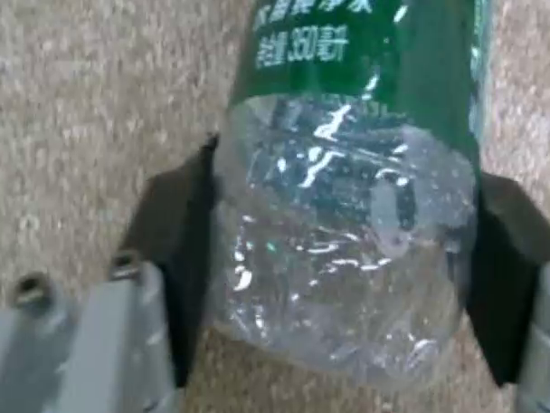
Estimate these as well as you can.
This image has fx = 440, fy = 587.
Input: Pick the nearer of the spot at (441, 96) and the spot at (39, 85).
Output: The spot at (441, 96).
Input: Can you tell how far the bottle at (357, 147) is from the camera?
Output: 3.4 in.
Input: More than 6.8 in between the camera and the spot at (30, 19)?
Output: No.
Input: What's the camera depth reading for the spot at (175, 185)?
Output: 4.0 in.
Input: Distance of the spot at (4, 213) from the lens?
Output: 4.9 in.
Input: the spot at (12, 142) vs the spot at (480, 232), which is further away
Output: The spot at (12, 142).
